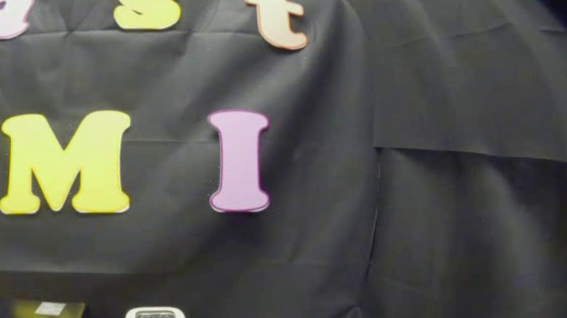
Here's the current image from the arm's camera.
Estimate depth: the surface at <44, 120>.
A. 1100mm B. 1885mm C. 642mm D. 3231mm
C. 642mm
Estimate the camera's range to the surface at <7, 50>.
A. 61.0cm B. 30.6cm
A. 61.0cm
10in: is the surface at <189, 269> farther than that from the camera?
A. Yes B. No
A. Yes
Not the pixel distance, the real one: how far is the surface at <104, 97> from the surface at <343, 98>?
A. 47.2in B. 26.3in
B. 26.3in
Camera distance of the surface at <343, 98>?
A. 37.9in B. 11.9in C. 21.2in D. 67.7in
A. 37.9in
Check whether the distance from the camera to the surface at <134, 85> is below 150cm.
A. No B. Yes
B. Yes
